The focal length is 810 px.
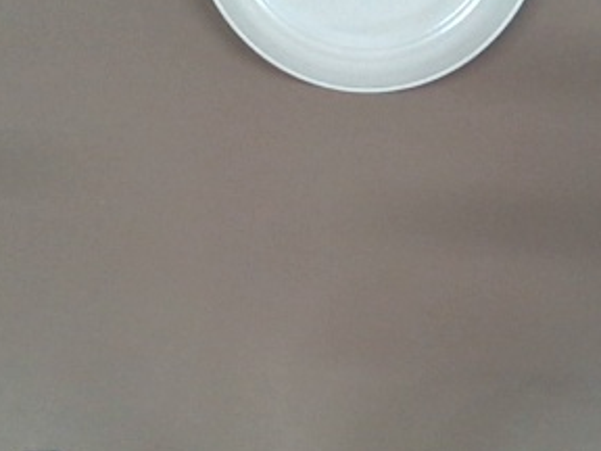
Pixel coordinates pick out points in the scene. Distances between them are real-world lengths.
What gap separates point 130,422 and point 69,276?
0.423 ft

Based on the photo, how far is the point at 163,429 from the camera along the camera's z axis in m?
0.625

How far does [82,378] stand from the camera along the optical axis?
0.608m

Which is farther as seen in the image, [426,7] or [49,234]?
[49,234]

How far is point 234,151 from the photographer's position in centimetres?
52.3

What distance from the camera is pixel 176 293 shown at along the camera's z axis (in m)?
0.572

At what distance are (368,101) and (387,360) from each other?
196 mm

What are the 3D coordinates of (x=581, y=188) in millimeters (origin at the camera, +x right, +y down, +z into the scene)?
(186, -24, 522)

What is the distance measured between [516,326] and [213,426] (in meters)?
0.238

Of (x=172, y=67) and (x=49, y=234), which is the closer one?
(x=172, y=67)

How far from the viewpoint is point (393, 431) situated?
61.8 centimetres

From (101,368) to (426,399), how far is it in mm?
239

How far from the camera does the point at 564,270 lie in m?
0.550

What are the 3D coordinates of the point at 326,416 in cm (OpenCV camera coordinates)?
(2.1, 14.3, 61.4)

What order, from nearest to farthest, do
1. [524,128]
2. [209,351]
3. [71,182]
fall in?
1. [524,128]
2. [71,182]
3. [209,351]

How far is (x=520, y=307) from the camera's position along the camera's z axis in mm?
564

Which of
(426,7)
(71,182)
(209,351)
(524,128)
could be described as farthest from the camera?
(209,351)

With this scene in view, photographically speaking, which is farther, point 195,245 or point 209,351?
point 209,351

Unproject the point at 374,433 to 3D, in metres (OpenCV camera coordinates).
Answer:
(0.057, 0.157, 0.619)

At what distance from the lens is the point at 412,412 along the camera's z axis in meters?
0.609

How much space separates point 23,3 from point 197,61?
107 millimetres

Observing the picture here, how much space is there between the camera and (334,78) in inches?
18.91

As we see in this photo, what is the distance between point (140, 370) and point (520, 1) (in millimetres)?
369
